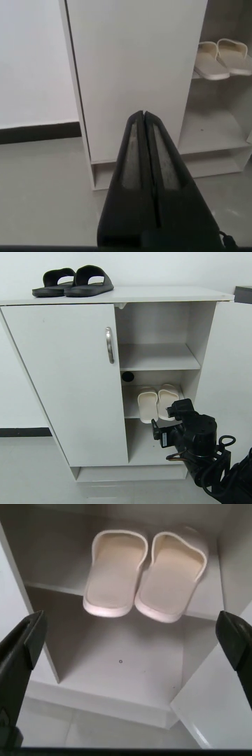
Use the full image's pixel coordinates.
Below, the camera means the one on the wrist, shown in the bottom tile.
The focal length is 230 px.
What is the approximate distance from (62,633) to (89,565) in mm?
198

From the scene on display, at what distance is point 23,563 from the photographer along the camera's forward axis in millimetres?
362

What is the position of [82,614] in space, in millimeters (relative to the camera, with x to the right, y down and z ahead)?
(-102, -35, 528)

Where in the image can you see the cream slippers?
(166, 582)

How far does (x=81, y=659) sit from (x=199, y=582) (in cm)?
26.7

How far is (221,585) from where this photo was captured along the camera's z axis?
327 mm

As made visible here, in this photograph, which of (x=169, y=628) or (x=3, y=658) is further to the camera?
(x=169, y=628)

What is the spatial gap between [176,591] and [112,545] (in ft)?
0.413

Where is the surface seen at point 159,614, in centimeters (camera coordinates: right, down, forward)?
(4.1, -2.0, 28.9)

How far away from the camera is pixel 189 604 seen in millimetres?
307

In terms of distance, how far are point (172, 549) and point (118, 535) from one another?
3.38 inches

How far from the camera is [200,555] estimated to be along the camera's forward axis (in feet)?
1.094

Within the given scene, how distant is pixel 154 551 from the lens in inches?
12.89

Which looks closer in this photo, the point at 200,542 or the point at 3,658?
the point at 3,658

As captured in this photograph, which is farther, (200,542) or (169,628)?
(169,628)

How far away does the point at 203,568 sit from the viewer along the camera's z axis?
1.044 ft

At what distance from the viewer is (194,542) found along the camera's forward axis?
31.7 cm

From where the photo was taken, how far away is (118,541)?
0.353 meters
